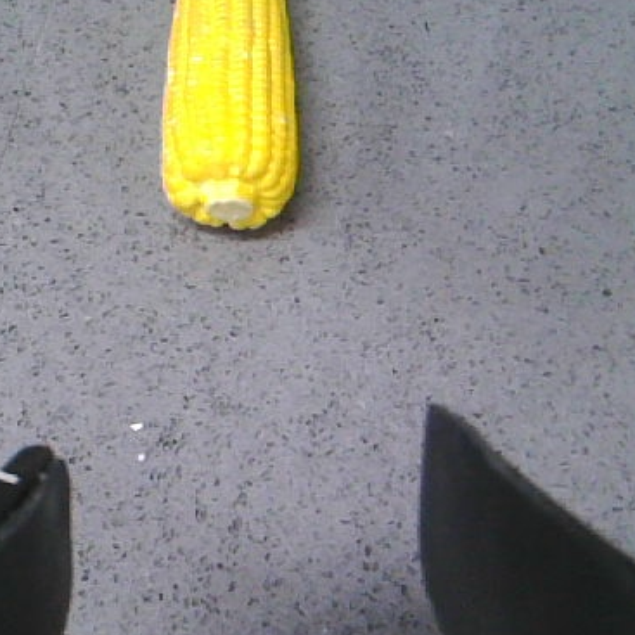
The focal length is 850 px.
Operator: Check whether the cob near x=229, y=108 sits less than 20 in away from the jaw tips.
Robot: Yep
